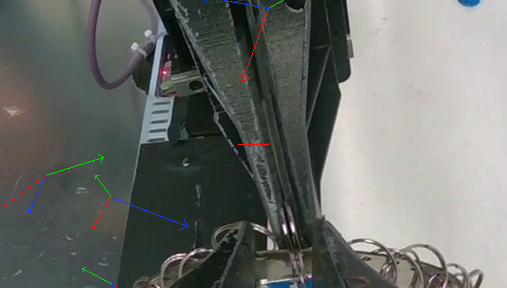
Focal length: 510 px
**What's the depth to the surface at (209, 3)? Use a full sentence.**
The z-distance from the camera to the surface at (209, 3) is 159 mm.

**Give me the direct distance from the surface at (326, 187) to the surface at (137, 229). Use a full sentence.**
distance from the surface at (326, 187) to the surface at (137, 229) is roughly 171 mm

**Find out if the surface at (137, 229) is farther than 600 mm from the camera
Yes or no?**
no

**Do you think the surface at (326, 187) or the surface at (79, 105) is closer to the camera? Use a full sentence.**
Of the surface at (326, 187) and the surface at (79, 105), the shallower in depth is the surface at (326, 187).

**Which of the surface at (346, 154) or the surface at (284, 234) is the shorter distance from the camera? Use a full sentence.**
Between the surface at (346, 154) and the surface at (284, 234), the lens is nearest to the surface at (284, 234).

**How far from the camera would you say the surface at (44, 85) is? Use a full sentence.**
In this image, the depth of the surface at (44, 85) is roughly 572 mm.

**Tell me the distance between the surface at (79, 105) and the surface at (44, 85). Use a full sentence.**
A string stretched from the surface at (79, 105) to the surface at (44, 85) would measure 58 mm.

